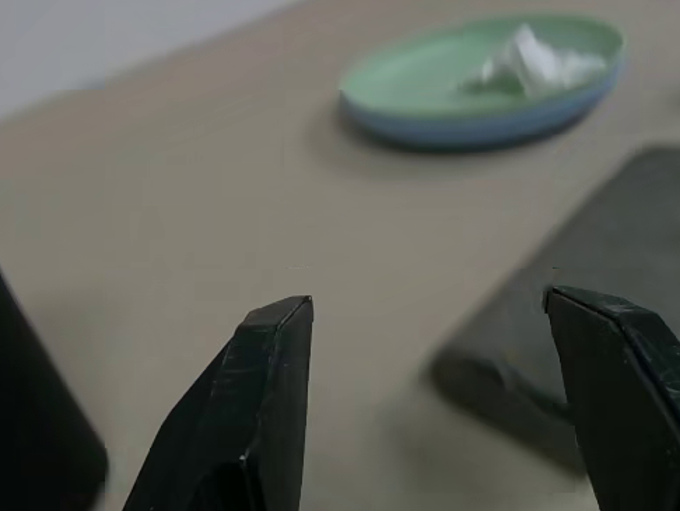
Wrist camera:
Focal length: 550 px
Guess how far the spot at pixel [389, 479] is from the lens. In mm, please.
Approx. 160 millimeters
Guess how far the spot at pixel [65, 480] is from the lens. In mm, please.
Approx. 170 millimeters
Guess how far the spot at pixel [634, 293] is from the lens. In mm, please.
Approx. 168 millimeters
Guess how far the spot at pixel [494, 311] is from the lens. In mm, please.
Approx. 183 millimeters
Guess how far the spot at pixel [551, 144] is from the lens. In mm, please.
Approx. 300 millimeters
